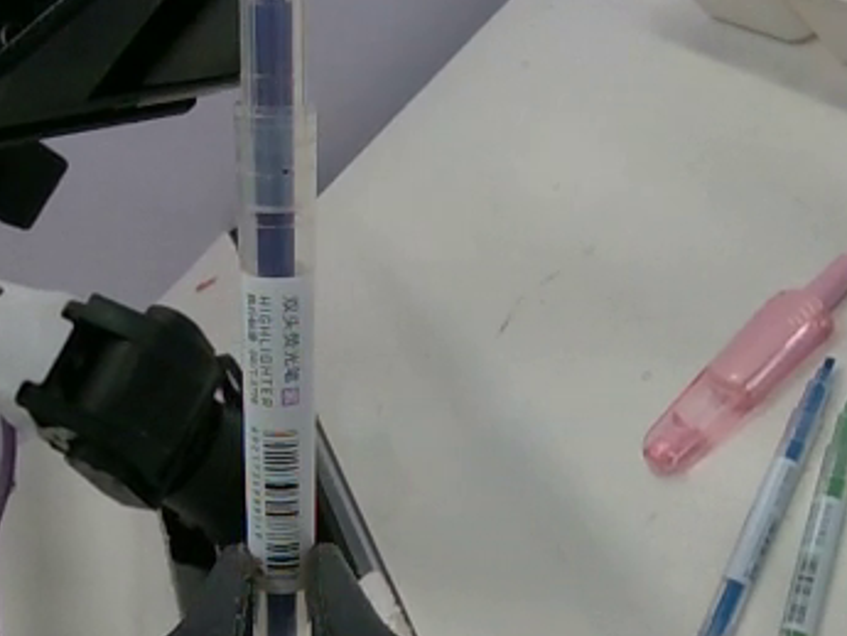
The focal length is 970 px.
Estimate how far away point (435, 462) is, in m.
0.47
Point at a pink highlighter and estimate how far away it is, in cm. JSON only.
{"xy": [791, 325], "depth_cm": 35.8}
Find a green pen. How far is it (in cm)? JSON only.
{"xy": [833, 489], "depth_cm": 32.1}
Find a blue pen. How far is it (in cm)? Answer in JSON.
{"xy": [779, 484], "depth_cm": 33.3}
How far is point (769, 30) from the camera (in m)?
0.45
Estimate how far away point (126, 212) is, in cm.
73.8
